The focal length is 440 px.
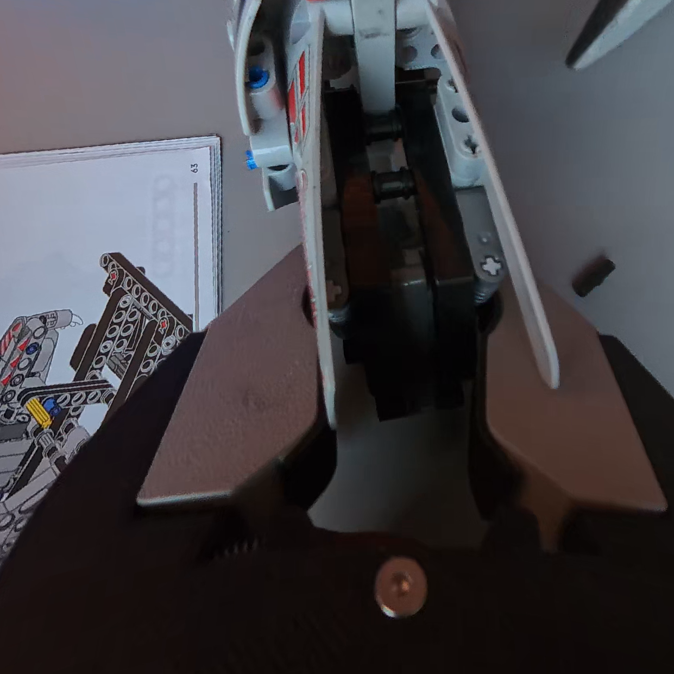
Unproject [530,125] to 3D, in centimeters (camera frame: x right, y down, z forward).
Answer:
(7.7, -8.4, 15.2)

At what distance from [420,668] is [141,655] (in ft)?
0.093

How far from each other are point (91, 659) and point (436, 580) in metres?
0.036

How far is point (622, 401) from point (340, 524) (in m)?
0.097

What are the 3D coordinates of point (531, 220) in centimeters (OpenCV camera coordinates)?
(7.3, -4.4, 14.8)

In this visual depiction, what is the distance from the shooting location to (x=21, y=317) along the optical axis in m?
0.166

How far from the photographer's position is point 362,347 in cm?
9.0

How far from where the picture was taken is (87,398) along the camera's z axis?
0.519ft

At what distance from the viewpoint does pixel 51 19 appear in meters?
0.184

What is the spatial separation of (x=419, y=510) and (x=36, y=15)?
0.790 feet

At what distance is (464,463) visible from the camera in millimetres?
141

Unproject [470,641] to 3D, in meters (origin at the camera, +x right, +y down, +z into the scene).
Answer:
(0.015, 0.031, 0.048)

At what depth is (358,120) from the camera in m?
0.089

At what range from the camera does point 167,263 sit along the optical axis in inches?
6.40

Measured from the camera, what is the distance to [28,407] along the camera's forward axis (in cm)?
16.0

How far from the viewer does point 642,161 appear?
0.475ft
